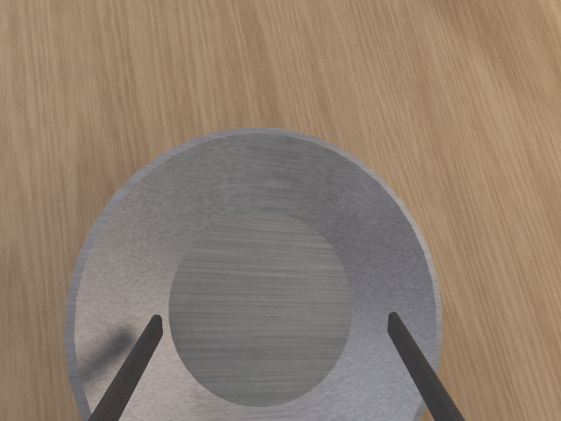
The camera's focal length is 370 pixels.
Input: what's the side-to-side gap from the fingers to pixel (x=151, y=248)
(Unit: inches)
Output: left: 1.9
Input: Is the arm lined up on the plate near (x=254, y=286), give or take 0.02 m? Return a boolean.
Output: true
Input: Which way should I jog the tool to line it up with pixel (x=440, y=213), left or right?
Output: right
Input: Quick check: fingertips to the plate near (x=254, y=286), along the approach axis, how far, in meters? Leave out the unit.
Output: 0.025
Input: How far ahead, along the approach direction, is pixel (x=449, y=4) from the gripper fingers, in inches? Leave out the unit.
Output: 5.6
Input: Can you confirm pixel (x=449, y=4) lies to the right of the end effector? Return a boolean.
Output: true
